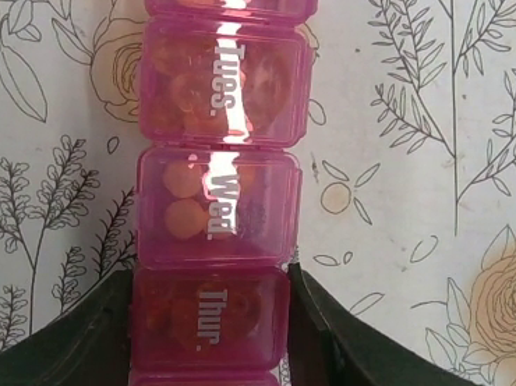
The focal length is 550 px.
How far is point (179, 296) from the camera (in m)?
0.131
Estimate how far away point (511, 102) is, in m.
0.163
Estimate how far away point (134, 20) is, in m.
0.140
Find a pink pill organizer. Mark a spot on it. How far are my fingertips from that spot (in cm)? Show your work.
Where the fingertips would meet: pixel (211, 282), depth ≈ 14.9 cm
Pink pill organizer: pixel (223, 81), depth ≈ 12.3 cm
Forward = object depth - fingertip depth = 12.3 - 14.9 = -2.6 cm
Right of the fingertips ≈ 0.3 cm
Down from the fingertips ≈ -4.8 cm
Distance = √(forward² + right² + down²) = √((-2.6)² + 0.3² + (-4.8)²) = 5.5 cm
